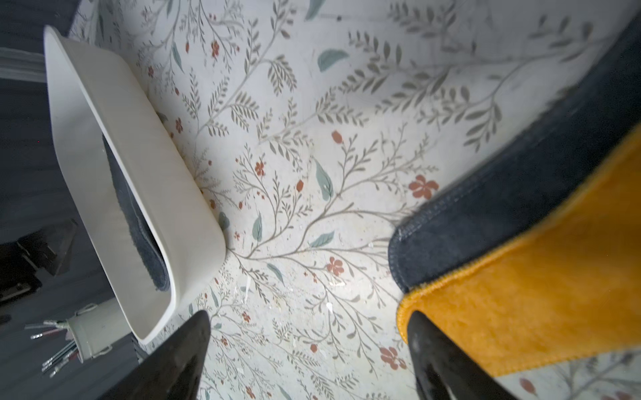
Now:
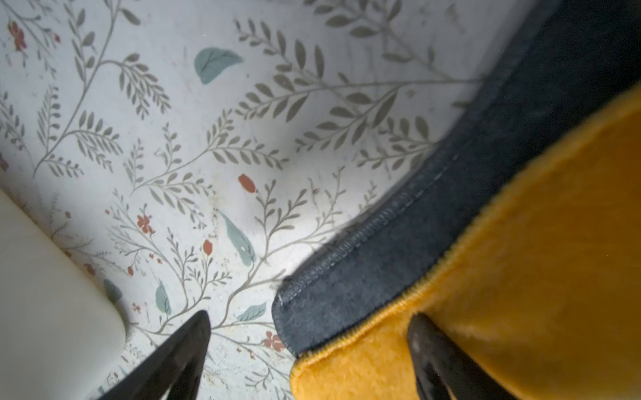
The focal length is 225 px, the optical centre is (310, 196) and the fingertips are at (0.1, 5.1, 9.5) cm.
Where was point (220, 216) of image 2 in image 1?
[313, 161]
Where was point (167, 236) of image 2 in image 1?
[272, 177]
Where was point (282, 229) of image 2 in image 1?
[356, 170]
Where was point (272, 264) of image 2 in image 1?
[344, 198]
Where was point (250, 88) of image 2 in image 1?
[350, 73]
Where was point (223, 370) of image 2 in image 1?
[289, 293]
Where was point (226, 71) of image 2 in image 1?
[337, 63]
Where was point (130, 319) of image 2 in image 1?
[230, 245]
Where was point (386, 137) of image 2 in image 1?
[439, 101]
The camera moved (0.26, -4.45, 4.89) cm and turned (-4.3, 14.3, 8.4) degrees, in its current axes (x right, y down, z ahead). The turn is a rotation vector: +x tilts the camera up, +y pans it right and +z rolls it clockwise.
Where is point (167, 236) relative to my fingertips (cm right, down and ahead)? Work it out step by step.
Same point in image 1: (272, 177)
Lens distortion: small, but non-square pixels can throw off triangulation
Depth ≈ 13.8 cm
Right of the camera ≈ -8.8 cm
Down from the camera ≈ 2.3 cm
From the fingertips = (right, down, depth) − fingertips = (-8.8, 2.3, 13.8) − (0.1, 5.1, 9.5) = (-8.9, -2.8, 4.3) cm
Would closing now pinch that exact spot? no
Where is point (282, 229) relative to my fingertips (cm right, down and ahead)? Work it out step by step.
Same point in image 1: (356, 170)
Lens distortion: small
Without the rotation = (356, 170) rotated by (4.3, -14.3, -8.4) degrees = (294, 151)
Shift in y = 151 − 229 = -78 px
Pixels from centre = 151 − 196 = -45 px
Depth = (focal length × move down − pixels from centre × move ahead) ÷ shift = (225 × (-4.45) − (-45) × 4.89) ÷ (-78) = (-1001.25 − (-220.05)) ÷ (-78) = -781.2 ÷ (-78) = 10.0 cm
Right of the camera = (x − centre x) × depth ÷ focal length = (282 − 310) × 10.0 ÷ 225 = -1.2 cm
Down from the camera = (y − centre y) × depth ÷ focal length = (229 − 196) × 10.0 ÷ 225 = 1.5 cm
From the fingertips = (right, down, depth) − fingertips = (-1.2, 1.5, 10.0) − (0.1, 5.1, 9.5) = (-1.3, -3.6, 0.5) cm
Would closing now pinch that exact spot? no
